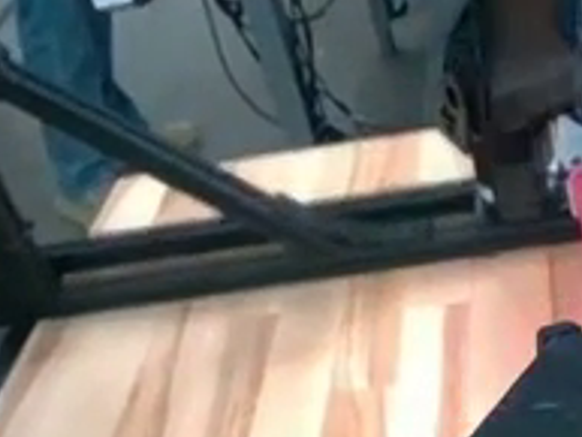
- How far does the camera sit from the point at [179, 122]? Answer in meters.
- That's 2.801 m.
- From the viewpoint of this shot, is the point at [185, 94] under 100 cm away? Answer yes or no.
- no
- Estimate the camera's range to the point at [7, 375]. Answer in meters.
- Roughly 0.728 m from the viewpoint.
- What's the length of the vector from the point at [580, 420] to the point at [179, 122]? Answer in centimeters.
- Just about 275.5 cm.
